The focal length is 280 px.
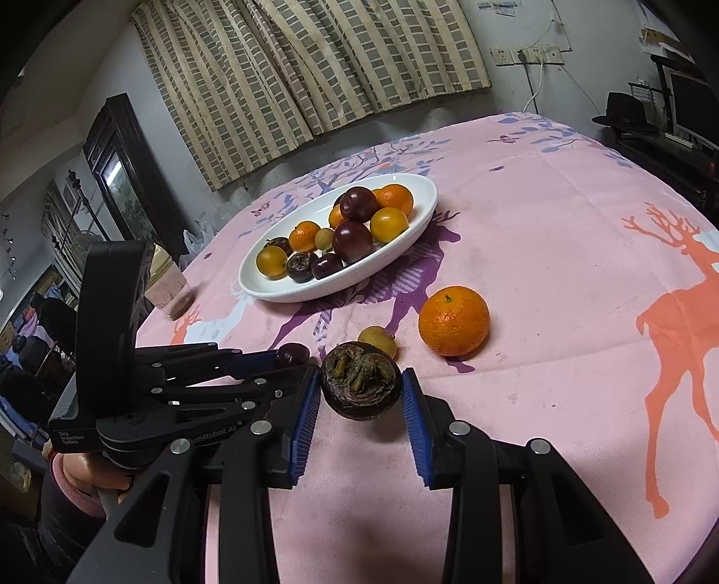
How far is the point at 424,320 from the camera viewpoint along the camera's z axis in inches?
6.33

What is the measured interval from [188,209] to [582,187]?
190.5 cm

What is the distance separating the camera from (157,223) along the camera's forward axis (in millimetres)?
1304

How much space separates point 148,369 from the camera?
132 millimetres

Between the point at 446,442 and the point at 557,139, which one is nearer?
the point at 446,442

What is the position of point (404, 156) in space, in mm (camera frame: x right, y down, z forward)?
(94, -328, 539)

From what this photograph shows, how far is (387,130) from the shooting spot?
1.022m

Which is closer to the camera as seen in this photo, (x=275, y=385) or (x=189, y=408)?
(x=189, y=408)

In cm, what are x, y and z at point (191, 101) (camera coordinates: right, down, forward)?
(-86.1, -103.9, 91.2)

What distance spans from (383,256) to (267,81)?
1104 millimetres

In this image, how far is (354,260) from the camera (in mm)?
265

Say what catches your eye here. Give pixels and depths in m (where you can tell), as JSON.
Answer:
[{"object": "pale lid", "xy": [159, 262], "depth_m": 0.362}, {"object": "black hat", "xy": [627, 110]}, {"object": "dark brown wrinkled fruit", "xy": [360, 380], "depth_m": 0.110}]

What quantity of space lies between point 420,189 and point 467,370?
0.241 meters

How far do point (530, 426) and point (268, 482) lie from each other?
0.118 meters

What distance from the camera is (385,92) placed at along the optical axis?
32.82 inches

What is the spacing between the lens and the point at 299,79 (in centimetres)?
81.9

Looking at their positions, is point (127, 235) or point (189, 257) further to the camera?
point (127, 235)

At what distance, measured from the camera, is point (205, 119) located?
37.47 inches
